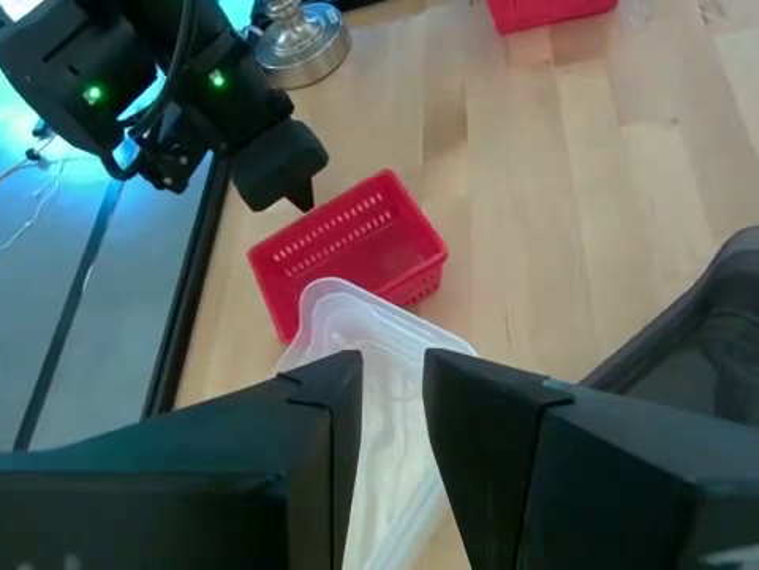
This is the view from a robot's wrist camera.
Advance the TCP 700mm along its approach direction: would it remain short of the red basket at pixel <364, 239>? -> no
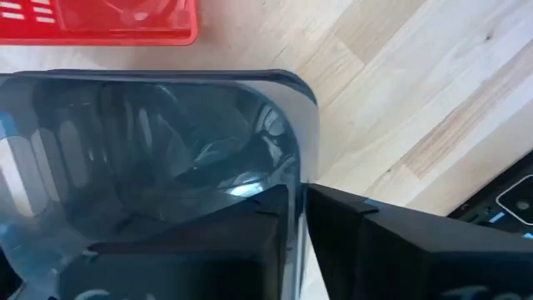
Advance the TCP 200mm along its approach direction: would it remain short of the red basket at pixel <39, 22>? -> no
